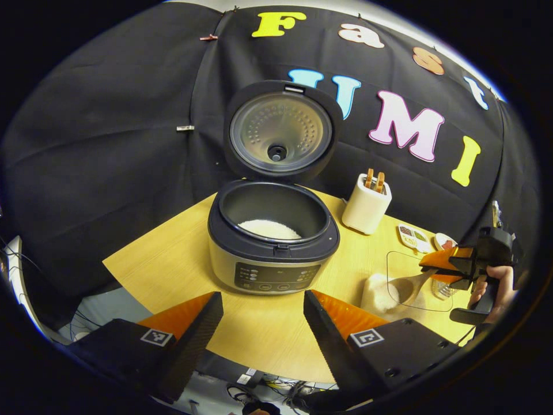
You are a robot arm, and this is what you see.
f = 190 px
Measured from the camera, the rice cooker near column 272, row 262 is 23 centimeters away.
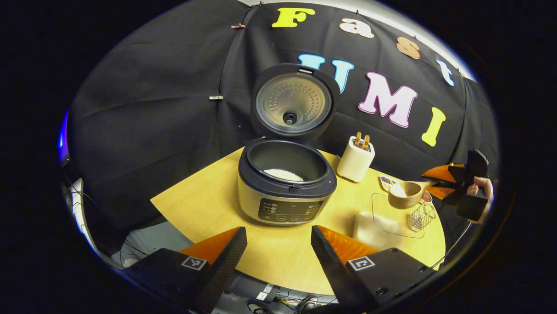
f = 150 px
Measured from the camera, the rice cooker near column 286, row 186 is 27 centimeters away.
